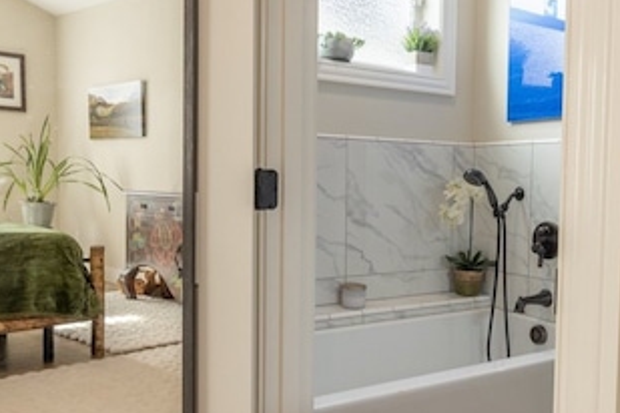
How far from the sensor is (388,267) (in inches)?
127

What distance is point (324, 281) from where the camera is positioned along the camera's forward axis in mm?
3058

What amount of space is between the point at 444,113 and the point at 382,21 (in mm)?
502

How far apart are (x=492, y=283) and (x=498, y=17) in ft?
4.07

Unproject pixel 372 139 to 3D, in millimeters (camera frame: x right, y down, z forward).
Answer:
(279, -291, 3155)

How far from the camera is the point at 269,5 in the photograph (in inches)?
61.5

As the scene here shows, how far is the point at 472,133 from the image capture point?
3.44 meters

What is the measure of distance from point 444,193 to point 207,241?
1976 millimetres

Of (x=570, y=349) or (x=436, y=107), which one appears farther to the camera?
(x=436, y=107)

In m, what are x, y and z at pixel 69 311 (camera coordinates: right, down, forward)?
(-0.52, 0.24, 1.68)

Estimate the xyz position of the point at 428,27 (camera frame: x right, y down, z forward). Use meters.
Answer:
(0.55, -0.83, 3.34)

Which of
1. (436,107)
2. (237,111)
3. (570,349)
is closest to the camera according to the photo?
(570,349)

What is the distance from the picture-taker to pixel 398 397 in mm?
1966

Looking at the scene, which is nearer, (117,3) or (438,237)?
(117,3)

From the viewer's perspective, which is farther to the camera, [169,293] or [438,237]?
[438,237]

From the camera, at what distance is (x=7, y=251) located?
1.66m

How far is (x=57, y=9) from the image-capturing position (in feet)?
5.47

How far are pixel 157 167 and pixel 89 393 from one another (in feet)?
1.72

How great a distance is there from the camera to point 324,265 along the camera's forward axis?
3059 millimetres

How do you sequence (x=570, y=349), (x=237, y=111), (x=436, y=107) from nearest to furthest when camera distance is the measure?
1. (x=570, y=349)
2. (x=237, y=111)
3. (x=436, y=107)

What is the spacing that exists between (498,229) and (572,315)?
2.53 m

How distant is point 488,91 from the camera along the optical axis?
3.34 metres

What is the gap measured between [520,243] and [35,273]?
2142mm
